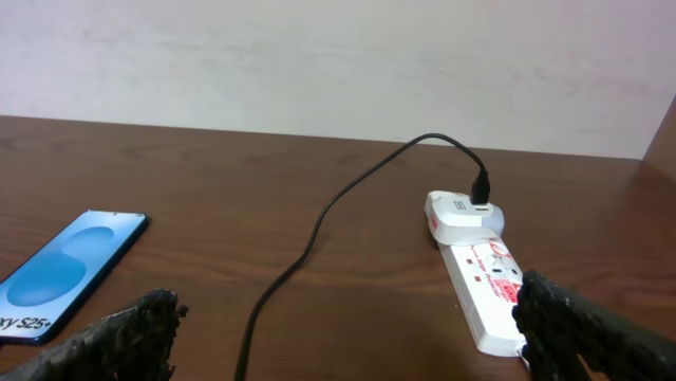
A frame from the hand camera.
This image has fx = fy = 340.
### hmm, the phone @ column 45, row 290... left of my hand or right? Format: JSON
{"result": "left"}

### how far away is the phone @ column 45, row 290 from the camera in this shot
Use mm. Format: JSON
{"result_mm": 282}

